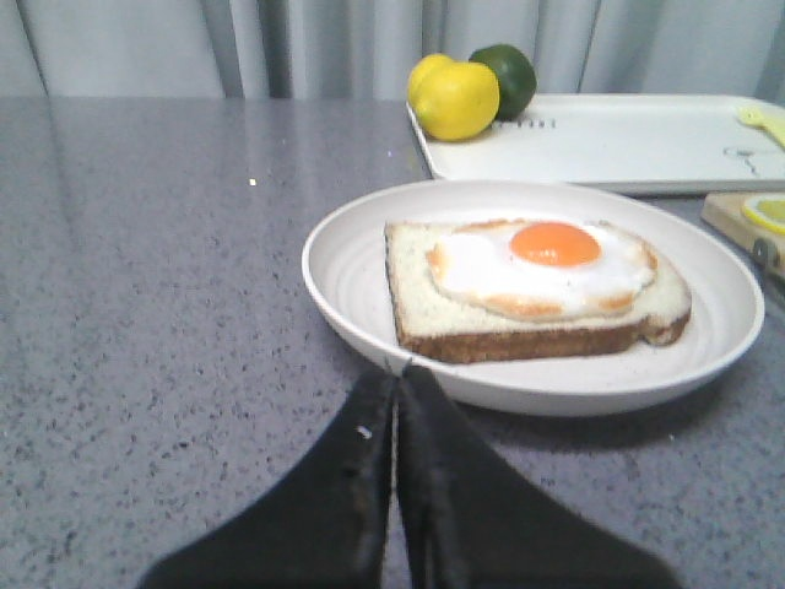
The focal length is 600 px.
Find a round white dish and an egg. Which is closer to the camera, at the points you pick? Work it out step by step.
Round white dish: at (345, 275), depth ≈ 30.2 cm
Egg: at (530, 270), depth ≈ 27.2 cm
Compare the depths: 27.2 < 30.2
Answer: egg
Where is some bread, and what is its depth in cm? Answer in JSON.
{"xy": [448, 330], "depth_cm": 24.4}
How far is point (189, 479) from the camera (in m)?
0.194
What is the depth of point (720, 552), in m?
0.173
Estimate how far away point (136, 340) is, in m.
0.262
